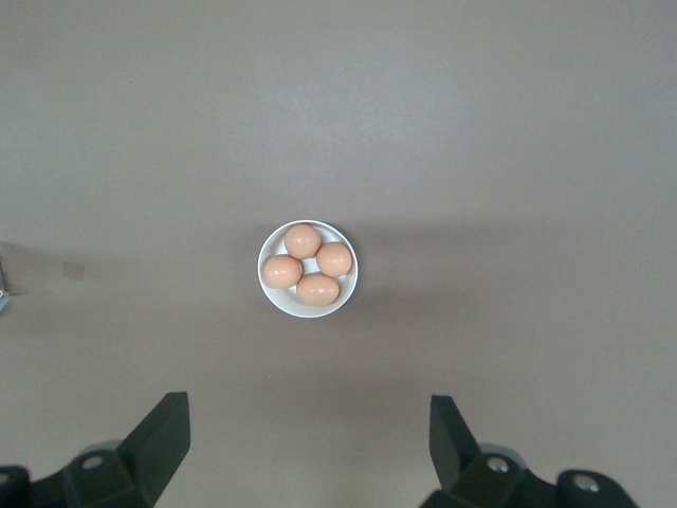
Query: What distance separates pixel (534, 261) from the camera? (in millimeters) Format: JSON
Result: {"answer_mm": 515}
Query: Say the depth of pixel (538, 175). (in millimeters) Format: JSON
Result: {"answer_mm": 492}
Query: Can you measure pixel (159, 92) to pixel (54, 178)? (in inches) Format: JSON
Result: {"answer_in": 7.1}
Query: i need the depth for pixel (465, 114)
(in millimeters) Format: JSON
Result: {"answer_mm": 482}
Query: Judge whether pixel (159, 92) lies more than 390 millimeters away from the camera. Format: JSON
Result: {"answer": true}
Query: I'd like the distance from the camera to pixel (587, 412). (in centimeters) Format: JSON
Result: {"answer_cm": 55.3}
